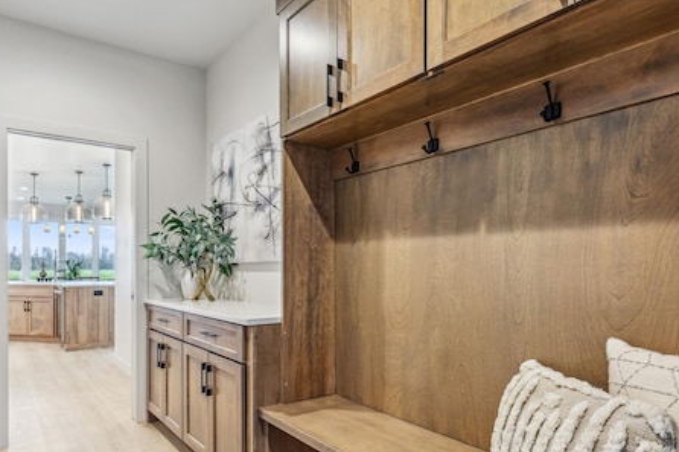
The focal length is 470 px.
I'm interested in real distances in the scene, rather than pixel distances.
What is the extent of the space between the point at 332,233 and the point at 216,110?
5.99 ft

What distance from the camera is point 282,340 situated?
206cm

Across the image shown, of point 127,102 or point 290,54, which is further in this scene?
point 127,102

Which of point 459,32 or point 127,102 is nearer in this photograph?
point 459,32

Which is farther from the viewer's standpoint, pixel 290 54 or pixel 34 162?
pixel 34 162

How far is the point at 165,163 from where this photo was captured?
349 centimetres

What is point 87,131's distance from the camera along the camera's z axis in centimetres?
317

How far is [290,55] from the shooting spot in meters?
2.08

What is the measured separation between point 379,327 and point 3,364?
2.42m

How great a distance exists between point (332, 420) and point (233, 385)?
21.4 inches

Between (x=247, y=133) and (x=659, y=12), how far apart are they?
2.35 meters

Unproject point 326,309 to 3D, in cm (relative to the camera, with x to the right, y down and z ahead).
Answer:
(-7, 40, 221)

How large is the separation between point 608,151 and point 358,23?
0.92 metres

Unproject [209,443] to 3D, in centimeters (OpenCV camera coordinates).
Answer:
(-68, 113, 230)

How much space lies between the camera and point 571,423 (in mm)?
1084

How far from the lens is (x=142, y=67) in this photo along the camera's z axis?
3.46 meters

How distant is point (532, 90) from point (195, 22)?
93.1 inches

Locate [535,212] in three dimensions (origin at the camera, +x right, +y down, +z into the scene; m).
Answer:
(0.61, -0.04, 1.52)

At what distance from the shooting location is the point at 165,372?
2.88m

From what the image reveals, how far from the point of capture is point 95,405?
11.5ft

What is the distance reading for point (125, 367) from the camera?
473 centimetres

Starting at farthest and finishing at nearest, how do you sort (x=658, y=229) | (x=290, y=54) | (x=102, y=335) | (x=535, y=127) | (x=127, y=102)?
(x=102, y=335), (x=127, y=102), (x=290, y=54), (x=535, y=127), (x=658, y=229)

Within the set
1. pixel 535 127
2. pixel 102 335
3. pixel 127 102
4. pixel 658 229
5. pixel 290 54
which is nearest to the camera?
pixel 658 229
